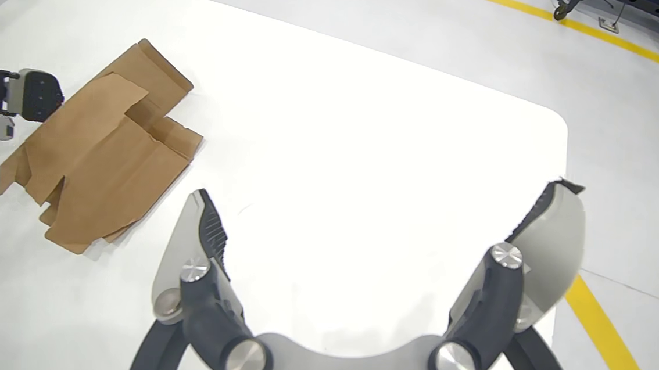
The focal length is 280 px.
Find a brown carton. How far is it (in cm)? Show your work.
Location: (109, 152)
Edge pixels: (62, 105), (156, 200)
Size in pixels = √((156 - 62)² + (200 - 105)²) = 134 px
Real size ≈ 13.8 cm
Distance from the camera = focal length · real size / size in pixels = 280 · 13.8 / 134 = 28.8 cm
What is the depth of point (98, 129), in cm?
26.8
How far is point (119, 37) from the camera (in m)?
0.41
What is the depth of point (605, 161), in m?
1.12
